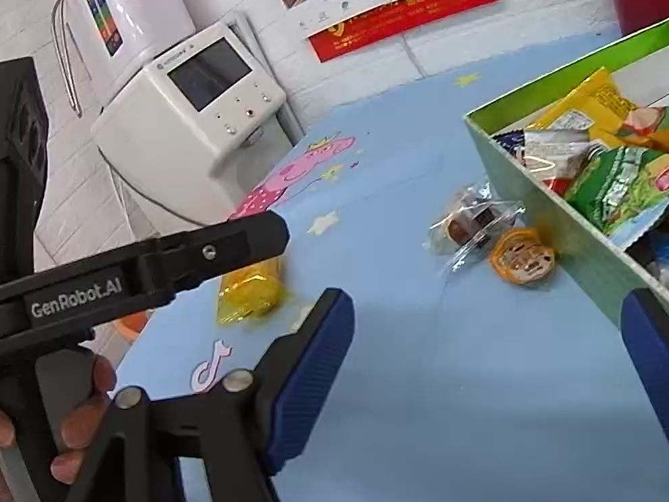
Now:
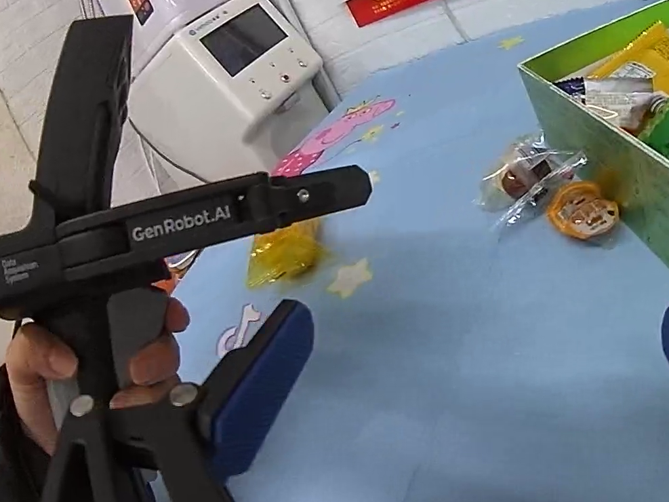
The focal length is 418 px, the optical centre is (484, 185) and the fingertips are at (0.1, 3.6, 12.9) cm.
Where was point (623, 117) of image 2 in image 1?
[560, 167]
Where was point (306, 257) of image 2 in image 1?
[271, 297]
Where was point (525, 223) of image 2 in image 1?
[470, 268]
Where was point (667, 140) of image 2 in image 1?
[591, 198]
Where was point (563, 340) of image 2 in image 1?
[505, 376]
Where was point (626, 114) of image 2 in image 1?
[563, 165]
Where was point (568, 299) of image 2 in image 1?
[508, 339]
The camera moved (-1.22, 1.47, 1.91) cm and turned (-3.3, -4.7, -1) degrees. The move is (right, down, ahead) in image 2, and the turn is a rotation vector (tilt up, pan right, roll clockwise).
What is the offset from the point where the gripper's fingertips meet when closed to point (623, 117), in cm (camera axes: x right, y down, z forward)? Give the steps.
Match in image 1: (560, 167)
Lens distortion: too large to triangulate
Depth: about 22.3 cm
Right of the camera: about 7.8 cm
Down from the camera: about -3.8 cm
Offset = (right, down, depth) - fingertips = (7.8, -3.8, 22.3) - (0.1, 3.6, 12.9) = (7.7, -7.4, 9.4) cm
Between the fingers? no
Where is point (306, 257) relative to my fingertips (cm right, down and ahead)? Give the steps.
Match in image 1: (271, 297)
Lens distortion: too large to triangulate
Depth: about 28.9 cm
Right of the camera: about -13.3 cm
Down from the camera: about 5.4 cm
Offset = (right, down, depth) - fingertips = (-13.3, 5.4, 28.9) - (0.1, 3.6, 12.9) = (-13.4, 1.8, 16.0) cm
Between the fingers? no
